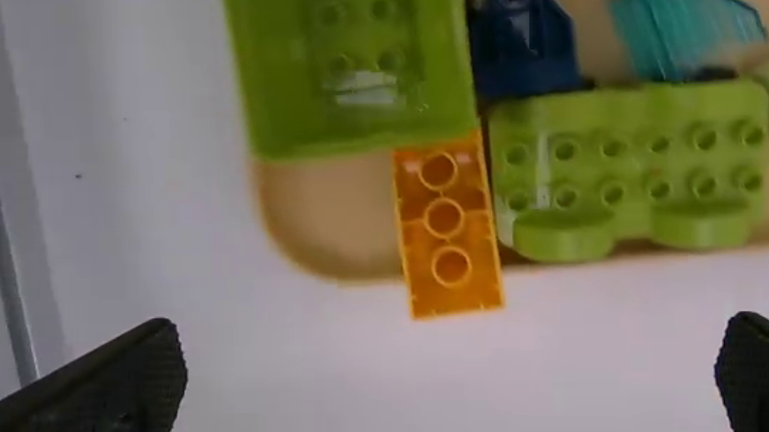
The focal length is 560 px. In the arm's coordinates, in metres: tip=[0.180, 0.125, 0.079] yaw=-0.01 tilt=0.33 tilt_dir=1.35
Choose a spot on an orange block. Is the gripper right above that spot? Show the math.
Orange block: at (443, 208)
Where the gripper would land: (433, 215)
Error right in the image ≈ 0.003 m
Error up in the image ≈ 0.002 m
Image right, in the arm's axes = (cos(yaw), sin(yaw)) = (cos(-0.01), sin(-0.01)) = (1.000, -0.010)
Image up, in the arm's axes = (-sin(yaw), cos(yaw)) = (0.010, 1.000)
Move = error right × image right + error up × image up = 0.003 × (1.000, -0.010) + 0.002 × (0.010, 1.000) = (0.003, 0.002) m
New position = tip + move = (0.180, 0.125) + (0.003, 0.002) = (0.183, 0.127) m
Distance to move = √(0.003² + 0.002²) = 0.004 m
Lined up (within 0.02 m)? 0.004 < 0.02, so yes
